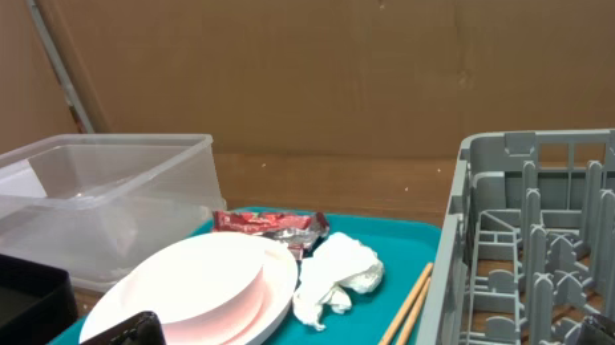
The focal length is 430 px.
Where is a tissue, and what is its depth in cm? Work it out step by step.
Location: (339, 277)
Edge pixels: (294, 314), (368, 247)
Size in pixels = √((368 − 294)² + (314 − 247)²) = 100 px
Actual size ≈ 8.5 cm
Depth = focal length × actual size / size in pixels = 430 × 8.5 / 100 = 36.5 cm
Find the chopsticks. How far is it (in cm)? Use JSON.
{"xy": [387, 343], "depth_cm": 32.7}
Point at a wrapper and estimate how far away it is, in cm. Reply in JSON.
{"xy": [267, 223], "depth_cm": 47.6}
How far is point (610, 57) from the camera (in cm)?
49.5
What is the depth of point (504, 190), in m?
0.434
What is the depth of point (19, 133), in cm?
88.3
